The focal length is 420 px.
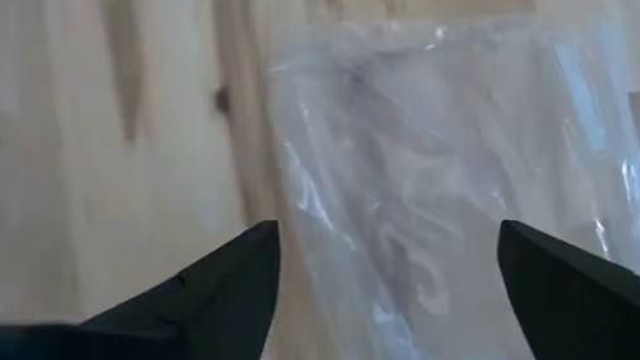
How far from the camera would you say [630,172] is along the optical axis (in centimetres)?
17.4

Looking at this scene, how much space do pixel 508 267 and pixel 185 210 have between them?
100 millimetres

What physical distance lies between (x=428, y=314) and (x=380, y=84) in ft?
0.285

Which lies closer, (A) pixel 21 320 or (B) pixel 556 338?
(B) pixel 556 338

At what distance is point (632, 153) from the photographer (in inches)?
6.89

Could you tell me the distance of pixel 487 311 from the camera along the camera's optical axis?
0.158 meters

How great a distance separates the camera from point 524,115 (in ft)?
0.545

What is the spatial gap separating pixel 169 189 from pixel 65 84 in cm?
4.6

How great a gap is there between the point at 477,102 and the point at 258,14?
0.090 m

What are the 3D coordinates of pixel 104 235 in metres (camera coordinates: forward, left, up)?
(0.137, 0.067, -0.017)

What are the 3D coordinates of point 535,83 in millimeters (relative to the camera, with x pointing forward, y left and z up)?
(168, -90, 40)

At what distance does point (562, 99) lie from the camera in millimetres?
170

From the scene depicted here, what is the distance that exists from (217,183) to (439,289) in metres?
0.089

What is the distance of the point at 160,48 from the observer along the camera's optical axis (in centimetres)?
14.4

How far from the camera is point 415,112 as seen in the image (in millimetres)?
158

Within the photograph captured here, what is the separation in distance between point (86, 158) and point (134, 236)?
0.094ft

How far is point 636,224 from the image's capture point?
0.173 meters

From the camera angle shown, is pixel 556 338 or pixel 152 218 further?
pixel 152 218

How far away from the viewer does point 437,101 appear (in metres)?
0.160

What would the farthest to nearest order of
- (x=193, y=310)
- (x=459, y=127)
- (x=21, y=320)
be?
(x=459, y=127) > (x=21, y=320) > (x=193, y=310)

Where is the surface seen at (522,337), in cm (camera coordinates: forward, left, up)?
(15.9, -7.9, -6.2)

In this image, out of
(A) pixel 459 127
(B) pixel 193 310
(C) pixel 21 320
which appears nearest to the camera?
(B) pixel 193 310
